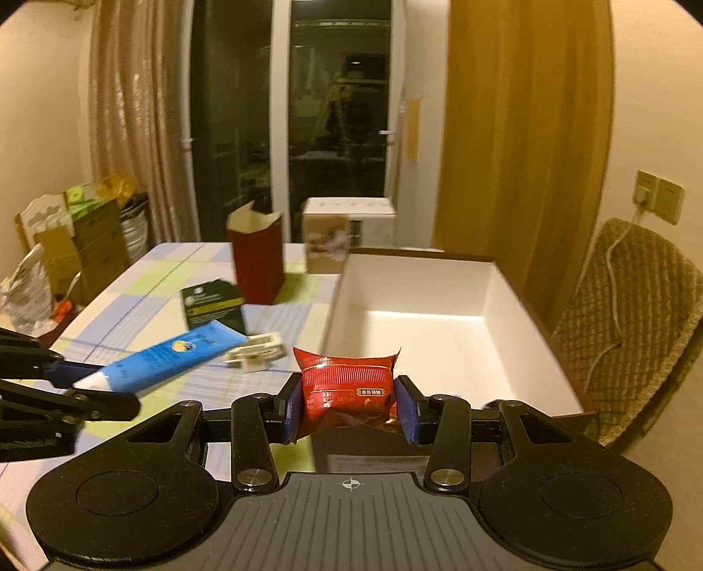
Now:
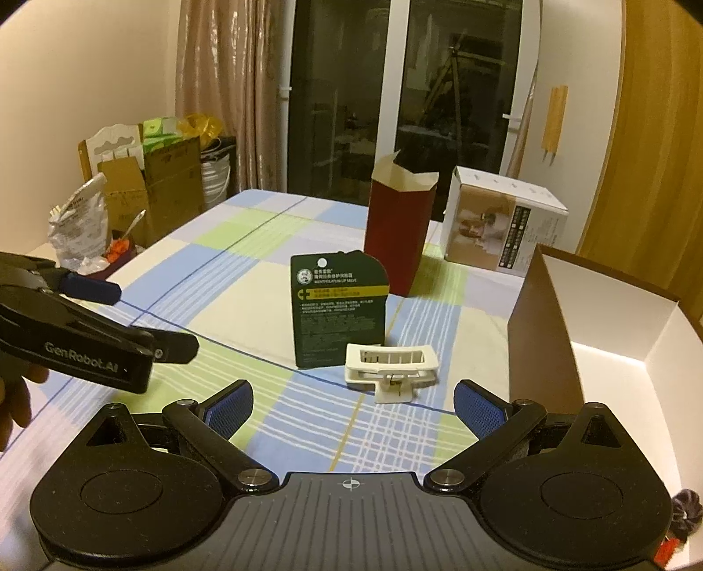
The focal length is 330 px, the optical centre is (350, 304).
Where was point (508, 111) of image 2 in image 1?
[386, 126]
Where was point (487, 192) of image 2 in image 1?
[325, 216]
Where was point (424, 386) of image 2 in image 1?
[278, 358]
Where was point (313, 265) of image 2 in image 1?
[194, 293]
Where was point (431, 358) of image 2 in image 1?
[277, 339]
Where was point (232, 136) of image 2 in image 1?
[145, 192]
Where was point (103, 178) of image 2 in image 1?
[41, 248]
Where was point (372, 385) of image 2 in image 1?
[241, 362]
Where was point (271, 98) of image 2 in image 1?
[174, 152]
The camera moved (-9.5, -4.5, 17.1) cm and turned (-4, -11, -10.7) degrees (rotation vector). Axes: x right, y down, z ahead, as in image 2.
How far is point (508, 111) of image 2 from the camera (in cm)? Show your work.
In image 1: (386, 126)
Lens distortion: too large to triangulate
Depth by eye ≈ 130.6 cm
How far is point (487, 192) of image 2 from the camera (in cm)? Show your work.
In image 1: (325, 216)
Lens distortion: too large to triangulate
Depth by eye ≈ 43.1 cm
